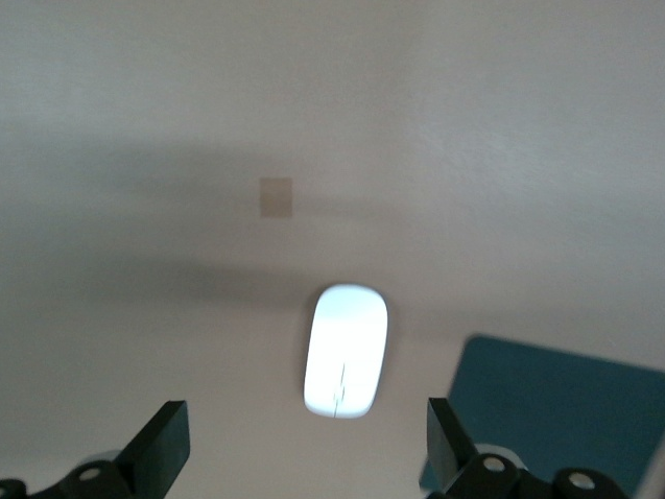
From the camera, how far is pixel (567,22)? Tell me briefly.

Approximately 28.2 centimeters.

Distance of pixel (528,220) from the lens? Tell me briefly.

Maybe 31.3 centimeters.

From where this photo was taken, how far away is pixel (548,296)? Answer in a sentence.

The depth is 32.8 centimeters.

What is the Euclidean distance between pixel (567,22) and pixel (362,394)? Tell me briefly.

Roughly 31.6 centimeters in a straight line.

